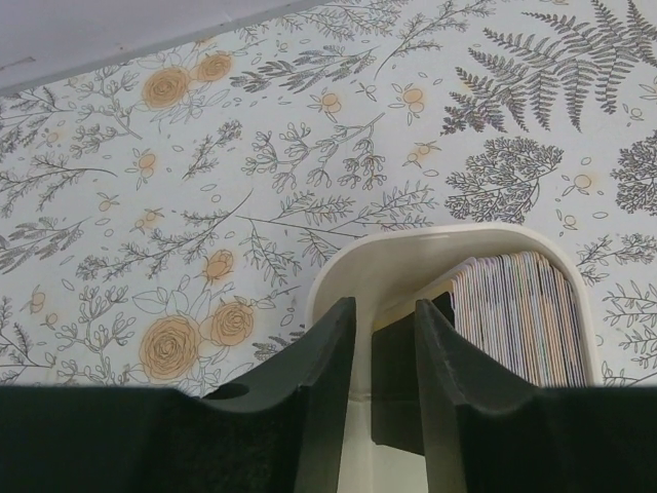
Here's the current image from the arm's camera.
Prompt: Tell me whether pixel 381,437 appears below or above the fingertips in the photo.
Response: below

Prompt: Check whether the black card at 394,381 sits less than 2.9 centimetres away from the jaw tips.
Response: no

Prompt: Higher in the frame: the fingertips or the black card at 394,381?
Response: the fingertips

